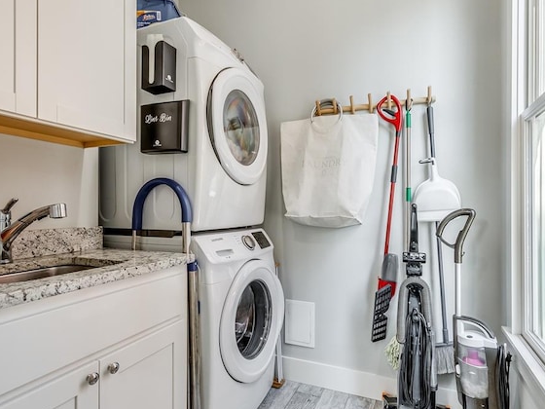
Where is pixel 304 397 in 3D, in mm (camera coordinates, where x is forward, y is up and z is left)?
(1999, -1179, -193)

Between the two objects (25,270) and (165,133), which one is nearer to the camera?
(25,270)

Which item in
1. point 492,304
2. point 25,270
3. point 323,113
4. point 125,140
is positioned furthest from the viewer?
point 323,113

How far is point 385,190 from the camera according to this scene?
6.62 feet

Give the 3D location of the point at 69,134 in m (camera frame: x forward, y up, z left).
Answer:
(1.46, 0.30, 0.88)

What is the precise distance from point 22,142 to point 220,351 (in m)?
1.24

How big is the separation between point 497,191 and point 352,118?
0.89m

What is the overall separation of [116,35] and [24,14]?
1.25 feet

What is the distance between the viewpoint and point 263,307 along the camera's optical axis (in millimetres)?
1891

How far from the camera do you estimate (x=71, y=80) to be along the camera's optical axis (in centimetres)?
123

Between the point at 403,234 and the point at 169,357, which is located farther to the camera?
the point at 403,234

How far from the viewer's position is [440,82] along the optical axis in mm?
1915

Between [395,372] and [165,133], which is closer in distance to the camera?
[165,133]

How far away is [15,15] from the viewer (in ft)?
3.42

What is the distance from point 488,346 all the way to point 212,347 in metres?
1.20

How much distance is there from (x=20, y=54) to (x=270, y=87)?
5.03ft

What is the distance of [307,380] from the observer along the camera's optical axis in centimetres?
215

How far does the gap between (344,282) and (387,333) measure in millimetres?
387

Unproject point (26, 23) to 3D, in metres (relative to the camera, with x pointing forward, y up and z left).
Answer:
(1.08, 0.58, 0.78)

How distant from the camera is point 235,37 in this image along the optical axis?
8.07 feet

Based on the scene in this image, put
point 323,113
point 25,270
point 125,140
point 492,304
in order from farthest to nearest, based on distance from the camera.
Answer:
1. point 323,113
2. point 492,304
3. point 125,140
4. point 25,270

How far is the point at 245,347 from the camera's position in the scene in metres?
1.81

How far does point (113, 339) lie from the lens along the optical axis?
106cm
